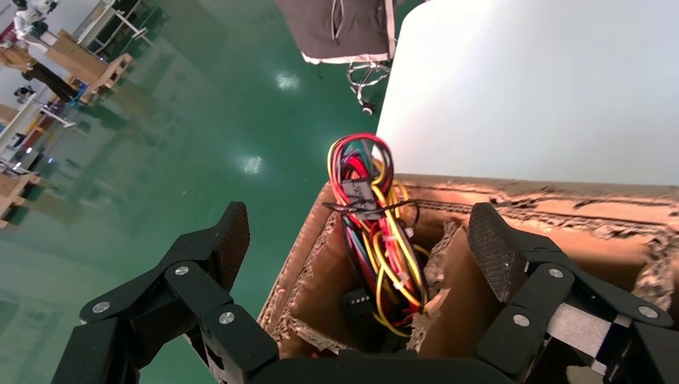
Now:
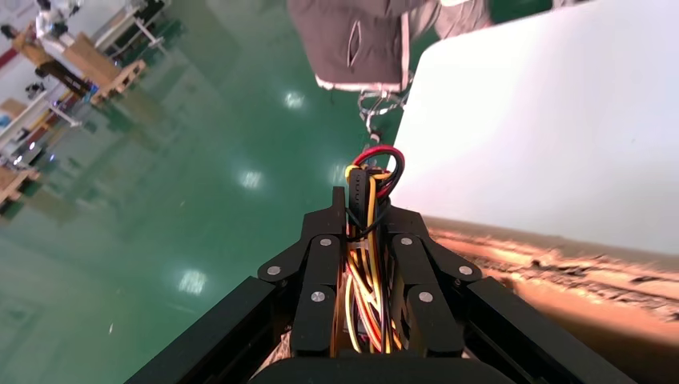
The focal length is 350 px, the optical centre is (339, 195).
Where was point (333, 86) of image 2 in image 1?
[320, 61]
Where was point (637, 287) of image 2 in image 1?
[579, 211]
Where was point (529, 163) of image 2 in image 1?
[513, 119]
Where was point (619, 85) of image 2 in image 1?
[599, 31]
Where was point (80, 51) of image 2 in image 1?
[64, 50]
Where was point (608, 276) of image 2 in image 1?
[554, 205]
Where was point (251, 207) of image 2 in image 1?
[251, 191]
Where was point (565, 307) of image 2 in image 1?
hidden
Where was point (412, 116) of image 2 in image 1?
[397, 83]
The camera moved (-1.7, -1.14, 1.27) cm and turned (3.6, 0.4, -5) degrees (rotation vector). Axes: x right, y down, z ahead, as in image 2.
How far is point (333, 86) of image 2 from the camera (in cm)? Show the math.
Same point in image 1: (320, 61)
Lens distortion: small
With the camera's turn undone = (320, 61) rotated by (-3.6, -0.4, 5) degrees = (329, 84)
Shift in x = 329 - 333 = -4 px, too small to triangulate
Depth by eye: about 131.9 cm
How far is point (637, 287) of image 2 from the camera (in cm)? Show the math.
Same point in image 1: (579, 211)
Lens distortion: small
With the camera's turn undone = (579, 211) rotated by (-3.6, -0.4, 5) degrees = (574, 254)
Shift in x = 574 - 637 = -63 px
Pixels from centre = 574 - 339 = 235 px
Depth = (focal length * move right - pixels from centre * move ahead) / shift = (350 * (-1.7) - 235 * 1.27) / (-63) = (-595 - 298.45) / (-63) = -893.45 / (-63) = 14.2 cm
